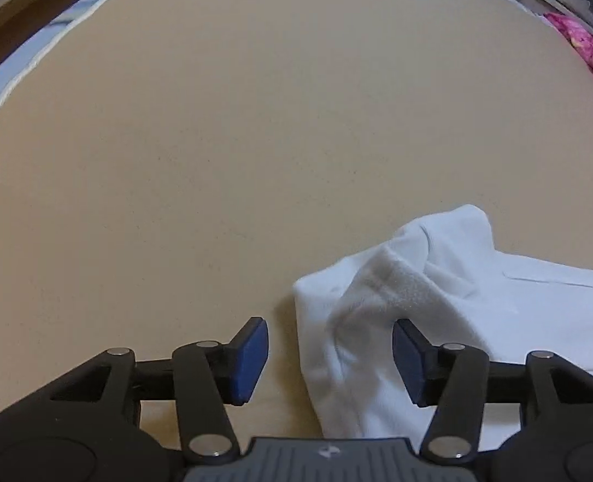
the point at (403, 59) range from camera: 47.6 cm
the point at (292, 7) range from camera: 47.0 cm
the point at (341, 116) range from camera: 35.6 cm
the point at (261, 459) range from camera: 6.1 cm
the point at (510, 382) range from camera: 8.5 cm
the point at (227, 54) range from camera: 36.2 cm
